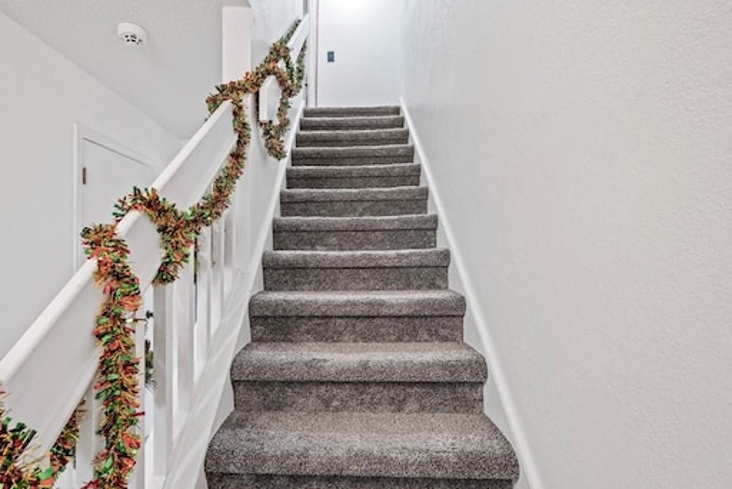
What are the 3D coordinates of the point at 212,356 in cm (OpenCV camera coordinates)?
(-46, 34, 120)

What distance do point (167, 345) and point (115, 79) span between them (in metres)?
2.09

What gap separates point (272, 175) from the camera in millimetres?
2172

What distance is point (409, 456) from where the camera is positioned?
1.08 metres

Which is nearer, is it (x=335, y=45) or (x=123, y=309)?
(x=123, y=309)

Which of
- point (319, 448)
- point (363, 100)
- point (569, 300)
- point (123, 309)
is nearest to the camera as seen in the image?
point (123, 309)

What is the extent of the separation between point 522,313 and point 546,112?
0.50 meters

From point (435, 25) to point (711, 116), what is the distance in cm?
197

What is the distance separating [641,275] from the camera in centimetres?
70

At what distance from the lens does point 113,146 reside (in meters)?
2.46

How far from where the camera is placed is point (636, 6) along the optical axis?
0.71 m

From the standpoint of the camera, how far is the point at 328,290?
6.04 ft

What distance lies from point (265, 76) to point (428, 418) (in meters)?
1.48

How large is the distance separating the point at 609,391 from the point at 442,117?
161 cm

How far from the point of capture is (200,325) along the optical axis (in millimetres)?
1174

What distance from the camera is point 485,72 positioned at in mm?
1458

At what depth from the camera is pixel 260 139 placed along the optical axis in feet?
6.10

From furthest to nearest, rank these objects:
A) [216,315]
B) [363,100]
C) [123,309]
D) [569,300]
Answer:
[363,100] → [216,315] → [569,300] → [123,309]

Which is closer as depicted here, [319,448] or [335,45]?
[319,448]

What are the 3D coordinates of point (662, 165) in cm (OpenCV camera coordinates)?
(43, -11, 66)

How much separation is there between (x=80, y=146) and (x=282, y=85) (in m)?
1.14

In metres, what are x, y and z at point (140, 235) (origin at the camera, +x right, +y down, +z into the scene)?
(-0.44, -0.02, 0.78)

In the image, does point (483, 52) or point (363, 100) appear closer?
point (483, 52)
